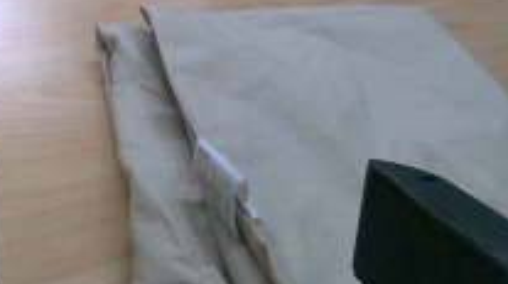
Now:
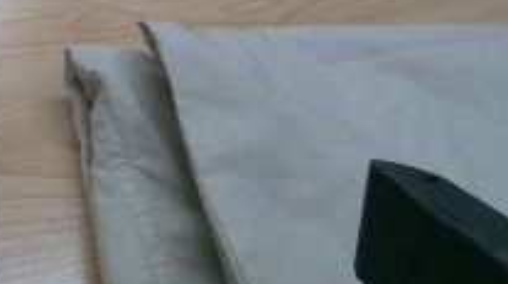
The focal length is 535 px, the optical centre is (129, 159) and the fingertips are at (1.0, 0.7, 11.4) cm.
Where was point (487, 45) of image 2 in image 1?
[381, 15]
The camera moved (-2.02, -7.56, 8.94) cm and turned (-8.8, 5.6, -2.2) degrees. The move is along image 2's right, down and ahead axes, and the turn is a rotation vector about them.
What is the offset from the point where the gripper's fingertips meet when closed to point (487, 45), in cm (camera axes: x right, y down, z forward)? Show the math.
Same point in image 1: (381, 15)
Lens distortion: small
Without the rotation = (381, 15) rotated by (8.8, -5.6, 2.2) degrees = (338, -60)
Parallax in x = 338 - 487 = -149 px
Pixels from centre = 338 - 129 = 209 px
Depth = (focal length × move right - pixels from centre × move ahead) / parallax = (535 × (-2.02) - 209 × 8.94) / (-149) = (-1080.7 - 1868.46) / (-149) = -2949.16 / (-149) = 19.8 cm
Right of the camera ≈ 13.4 cm
Down from the camera ≈ -4.3 cm
From the fingertips = (right, down, depth) - fingertips = (13.4, -4.3, 19.8) - (1.0, 0.7, 11.4) = (12.4, -5.0, 8.4) cm
Is that point where the fingertips would close? no
